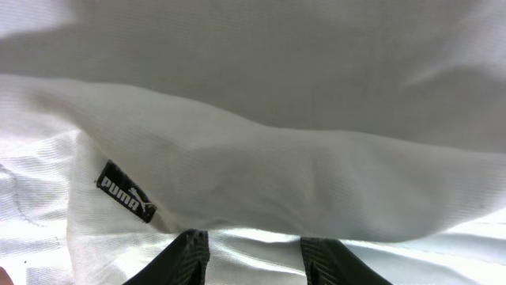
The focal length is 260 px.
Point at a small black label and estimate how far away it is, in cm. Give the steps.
Position in the image: (115, 183)
Edges: (102, 172), (154, 210)
Span in pixels = √((154 − 102)² + (210 − 172)²) = 64 px
Actual span ≈ 2.5 cm
Distance from the camera = focal length × actual span ÷ span in pixels = 260 × 2.5 ÷ 64 = 10.2 cm
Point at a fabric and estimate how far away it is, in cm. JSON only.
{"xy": [329, 138], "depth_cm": 8.8}
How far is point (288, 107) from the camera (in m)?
0.089
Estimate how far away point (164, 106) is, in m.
0.088
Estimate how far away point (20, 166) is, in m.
0.093
